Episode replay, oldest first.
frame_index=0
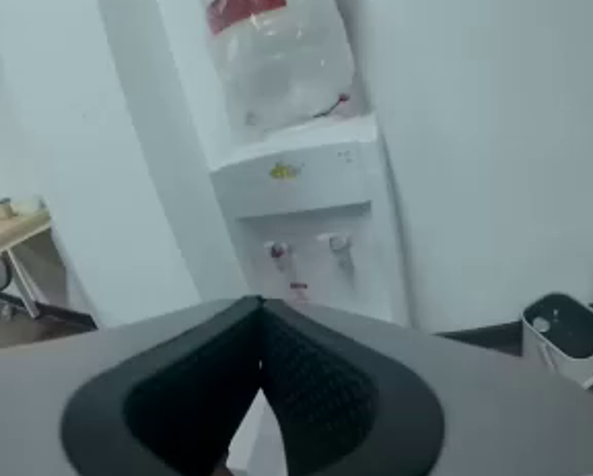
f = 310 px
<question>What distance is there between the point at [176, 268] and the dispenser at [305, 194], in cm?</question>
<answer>46.9 centimetres.</answer>
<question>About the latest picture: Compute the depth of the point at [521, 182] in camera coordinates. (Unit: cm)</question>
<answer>70.3 centimetres.</answer>
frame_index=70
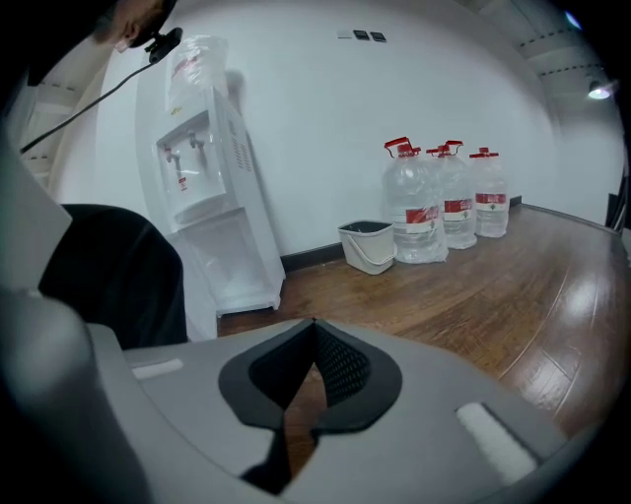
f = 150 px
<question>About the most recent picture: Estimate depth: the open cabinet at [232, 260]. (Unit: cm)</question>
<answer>52.0 centimetres.</answer>
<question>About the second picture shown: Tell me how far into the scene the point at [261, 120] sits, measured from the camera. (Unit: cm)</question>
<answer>57.5 centimetres.</answer>
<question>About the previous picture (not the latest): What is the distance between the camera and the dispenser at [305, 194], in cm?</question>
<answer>50.0 centimetres.</answer>
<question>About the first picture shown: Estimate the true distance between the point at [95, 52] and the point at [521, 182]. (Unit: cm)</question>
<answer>109.3 centimetres.</answer>
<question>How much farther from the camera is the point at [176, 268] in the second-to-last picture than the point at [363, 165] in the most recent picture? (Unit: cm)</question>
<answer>11.8 centimetres.</answer>
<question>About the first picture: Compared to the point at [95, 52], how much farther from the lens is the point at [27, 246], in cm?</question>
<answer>92.9 centimetres.</answer>
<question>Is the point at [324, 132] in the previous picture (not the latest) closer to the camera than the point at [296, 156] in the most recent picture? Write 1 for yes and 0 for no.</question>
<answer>1</answer>
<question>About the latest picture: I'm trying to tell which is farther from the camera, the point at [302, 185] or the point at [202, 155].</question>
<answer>The point at [302, 185].</answer>
